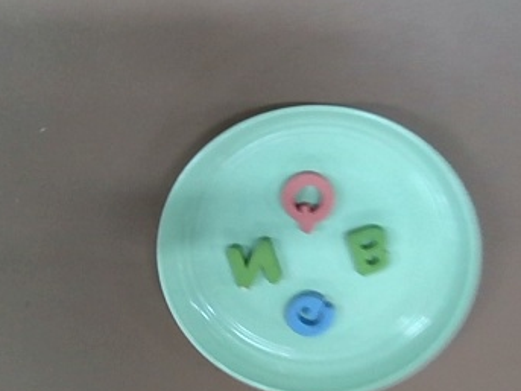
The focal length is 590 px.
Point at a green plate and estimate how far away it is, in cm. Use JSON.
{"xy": [333, 311], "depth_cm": 39.3}
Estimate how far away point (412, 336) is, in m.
0.39
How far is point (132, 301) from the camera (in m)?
0.40
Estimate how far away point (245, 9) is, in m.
0.34
